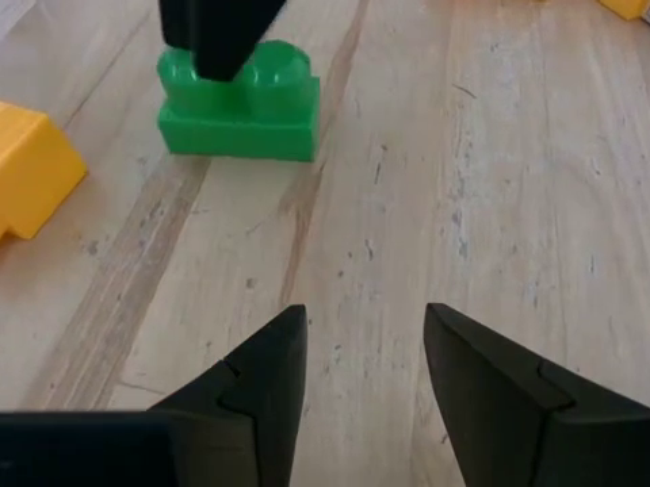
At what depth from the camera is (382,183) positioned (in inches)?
7.07

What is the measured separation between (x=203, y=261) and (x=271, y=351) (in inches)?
3.59

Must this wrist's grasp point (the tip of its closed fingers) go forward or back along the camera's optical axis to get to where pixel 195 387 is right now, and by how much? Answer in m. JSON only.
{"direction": "back", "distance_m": 0.044}

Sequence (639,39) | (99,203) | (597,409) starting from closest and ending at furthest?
(597,409) → (99,203) → (639,39)

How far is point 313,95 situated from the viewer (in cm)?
17.7

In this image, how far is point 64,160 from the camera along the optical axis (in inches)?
6.67

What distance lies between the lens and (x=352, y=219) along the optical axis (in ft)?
0.559

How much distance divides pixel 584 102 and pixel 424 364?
151 millimetres

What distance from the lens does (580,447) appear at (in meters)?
0.051

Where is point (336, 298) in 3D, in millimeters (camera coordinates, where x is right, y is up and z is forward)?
(4, -19, 153)

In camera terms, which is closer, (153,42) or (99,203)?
(99,203)

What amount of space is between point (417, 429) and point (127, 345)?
9.6 centimetres

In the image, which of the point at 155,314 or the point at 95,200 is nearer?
the point at 155,314

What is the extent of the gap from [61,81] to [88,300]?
0.412 feet

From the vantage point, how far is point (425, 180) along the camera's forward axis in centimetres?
18.0

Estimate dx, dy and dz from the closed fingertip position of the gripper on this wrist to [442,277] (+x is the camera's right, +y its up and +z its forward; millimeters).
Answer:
(32, 7, 48)

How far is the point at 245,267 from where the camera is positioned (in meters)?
0.160

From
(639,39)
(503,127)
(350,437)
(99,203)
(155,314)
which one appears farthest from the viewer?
(639,39)

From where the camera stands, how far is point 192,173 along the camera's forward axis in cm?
18.3

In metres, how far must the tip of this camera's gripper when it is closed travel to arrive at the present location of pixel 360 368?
0.037

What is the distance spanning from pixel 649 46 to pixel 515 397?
24.5cm

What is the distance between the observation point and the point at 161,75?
163 millimetres

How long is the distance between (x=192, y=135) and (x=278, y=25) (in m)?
0.098

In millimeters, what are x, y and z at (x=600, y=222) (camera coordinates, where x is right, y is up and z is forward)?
(106, 8, 169)

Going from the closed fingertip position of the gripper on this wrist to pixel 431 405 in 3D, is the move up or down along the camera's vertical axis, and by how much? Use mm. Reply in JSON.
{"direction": "down", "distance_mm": 30}

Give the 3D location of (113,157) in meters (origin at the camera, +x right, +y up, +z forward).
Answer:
(-0.091, 0.037, 0.188)

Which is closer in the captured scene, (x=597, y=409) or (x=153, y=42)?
(x=597, y=409)
